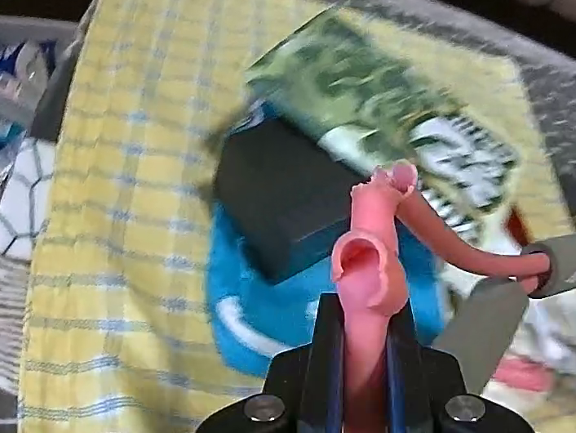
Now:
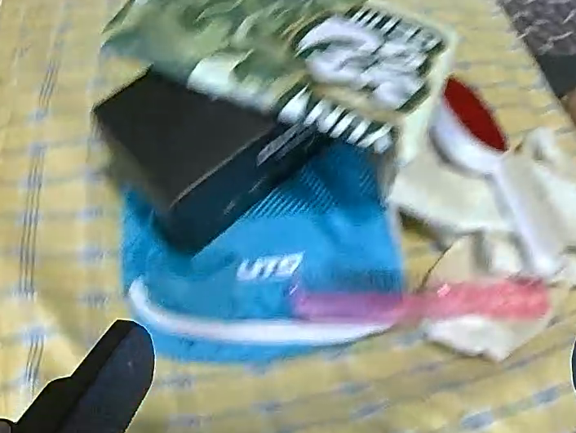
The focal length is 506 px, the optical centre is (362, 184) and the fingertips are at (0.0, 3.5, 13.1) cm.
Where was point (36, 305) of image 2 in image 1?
[125, 298]
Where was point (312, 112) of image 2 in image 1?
[423, 197]
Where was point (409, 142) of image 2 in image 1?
[487, 237]
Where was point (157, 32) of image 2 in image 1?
[299, 87]
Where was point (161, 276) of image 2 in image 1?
[253, 299]
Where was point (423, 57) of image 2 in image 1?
[501, 169]
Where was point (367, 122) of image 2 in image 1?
[461, 215]
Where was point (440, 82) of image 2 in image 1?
[515, 193]
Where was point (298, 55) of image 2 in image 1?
[410, 142]
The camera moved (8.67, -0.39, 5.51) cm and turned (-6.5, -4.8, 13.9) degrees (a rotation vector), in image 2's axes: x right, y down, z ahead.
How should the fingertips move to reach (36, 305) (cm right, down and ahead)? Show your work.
Same point in image 1: (125, 298)
Lens distortion: too large to triangulate
Estimated depth ~ 24.9 cm
Right of the camera ~ -19.4 cm
Down from the camera ~ 7.2 cm
From the fingertips = (right, down, depth) - fingertips = (-19.4, 7.2, 24.9) - (0.0, 3.5, 13.1) = (-19.4, 3.7, 11.8) cm
Between the fingers? no
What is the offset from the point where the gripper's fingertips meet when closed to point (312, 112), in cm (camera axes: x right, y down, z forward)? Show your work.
Same point in image 1: (423, 197)
Lens distortion: small
Corrected for the turn = (423, 197) rotated by (6.5, 4.8, -13.9) degrees = (461, 119)
Disparity in x = 461 - 312 = 149 px
Pixels from centre = 461 - 362 = 99 px
Depth = (focal length * move right - pixels from centre * move ahead) / disparity = (506 * 8.67 - 99 * 5.51) / 149 = (4387.02 - 545.49) / 149 = 3841.53 / 149 = 25.8 cm
Right of the camera = (x - centre x) * depth / focal length = (312 - 362) * 25.8 / 506 = -2.5 cm
Down from the camera = (y - centre y) * depth / focal length = (112 - 184) * 25.8 / 506 = -3.7 cm
From the fingertips = (right, down, depth) - fingertips = (-2.5, -3.7, 25.8) - (0.0, 3.5, 13.1) = (-2.5, -7.2, 12.7) cm
Between the fingers? no
